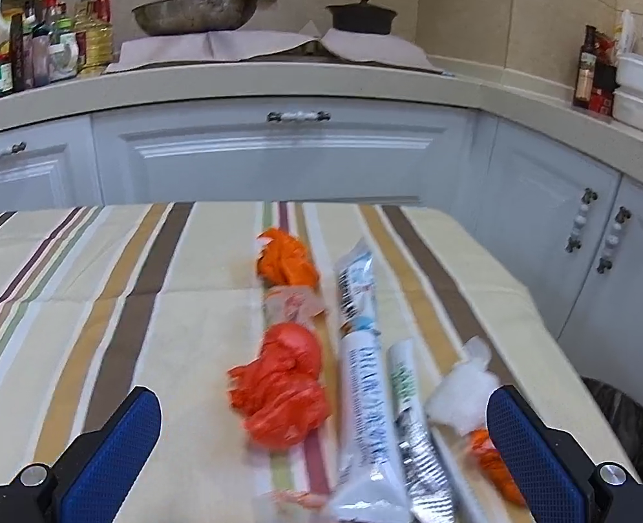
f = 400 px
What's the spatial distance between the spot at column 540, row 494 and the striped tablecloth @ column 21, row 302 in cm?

42.6

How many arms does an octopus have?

An octopus has eight arms.

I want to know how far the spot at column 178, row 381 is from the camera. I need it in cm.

25.8

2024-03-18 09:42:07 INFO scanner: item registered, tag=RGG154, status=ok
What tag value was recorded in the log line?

The tag recorded was RGG154.

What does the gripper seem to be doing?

Reaching toward packets and bags on a table

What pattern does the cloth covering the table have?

Multicoloured stripes

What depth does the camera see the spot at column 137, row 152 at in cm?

67.3

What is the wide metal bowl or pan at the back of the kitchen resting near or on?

It is up on the covered stove area of the countertop, next to a small black pot.

